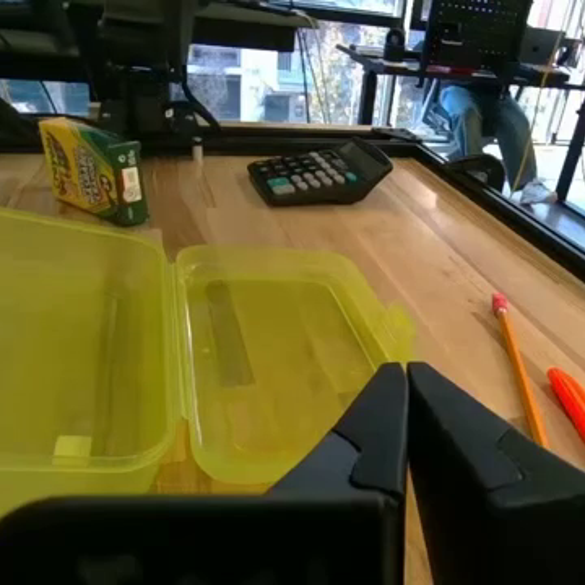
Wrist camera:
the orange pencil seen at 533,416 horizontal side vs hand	right
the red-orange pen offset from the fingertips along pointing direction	19.3 centimeters
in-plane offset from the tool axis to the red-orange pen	12.2 centimeters to the right, then 11.8 centimeters down
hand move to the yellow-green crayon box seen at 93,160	24.3 centimeters to the left, then 0.5 centimeters up, then 37.4 centimeters forward
